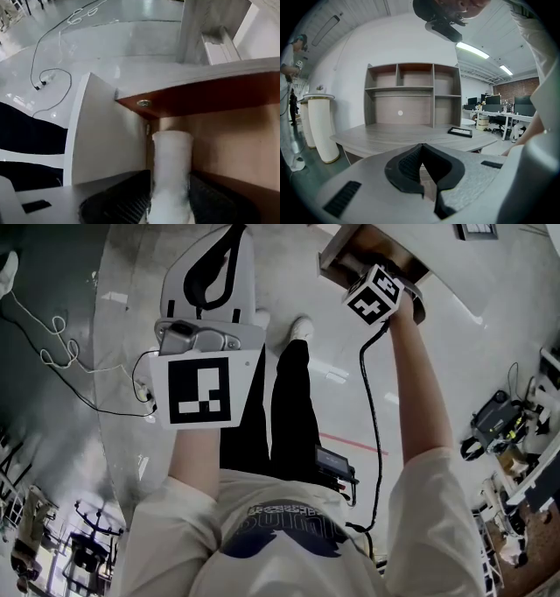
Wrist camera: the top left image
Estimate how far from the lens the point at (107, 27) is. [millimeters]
Roughly 677 millimeters from the viewpoint.
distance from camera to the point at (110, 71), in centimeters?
85.2 centimeters.
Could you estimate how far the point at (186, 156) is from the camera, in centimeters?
The point at (186, 156) sits about 9.2 centimeters away.
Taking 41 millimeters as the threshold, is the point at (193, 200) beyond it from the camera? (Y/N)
Y
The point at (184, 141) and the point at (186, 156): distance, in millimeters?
Straight line: 14 millimeters.
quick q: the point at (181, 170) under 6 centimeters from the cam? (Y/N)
N
